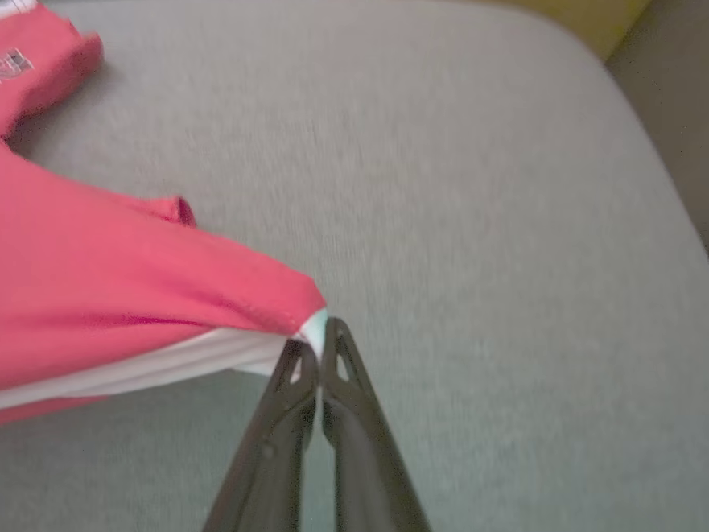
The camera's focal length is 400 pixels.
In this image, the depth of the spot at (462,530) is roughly 170 mm.
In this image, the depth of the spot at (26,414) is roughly 136 mm.
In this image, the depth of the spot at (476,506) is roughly 175 mm.
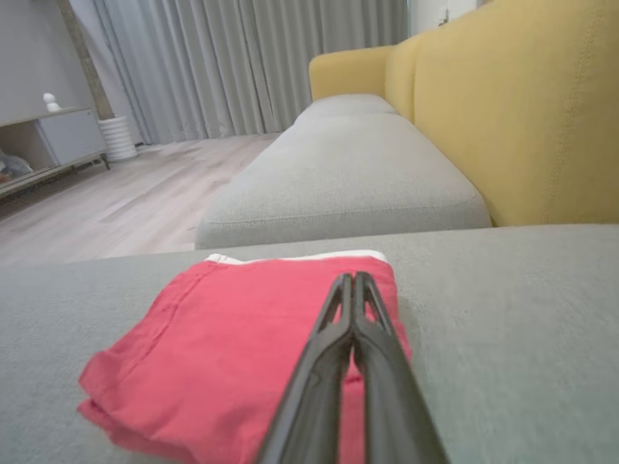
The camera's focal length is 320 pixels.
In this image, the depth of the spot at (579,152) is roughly 408 mm.
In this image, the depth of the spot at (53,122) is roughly 2405 mm.
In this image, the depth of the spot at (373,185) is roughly 594 mm.
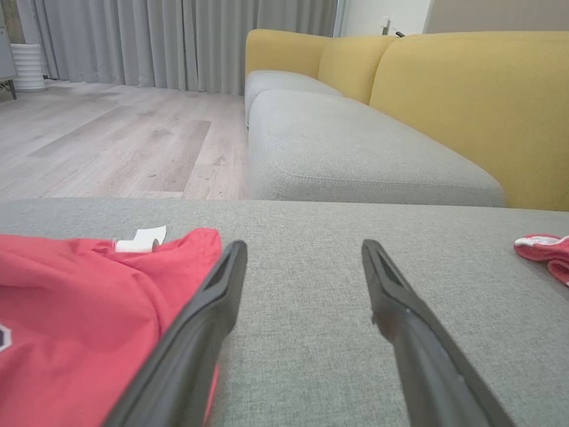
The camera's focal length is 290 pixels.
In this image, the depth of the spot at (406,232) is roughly 299 mm.
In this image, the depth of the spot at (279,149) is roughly 639 mm.
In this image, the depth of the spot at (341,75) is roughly 1923 mm.
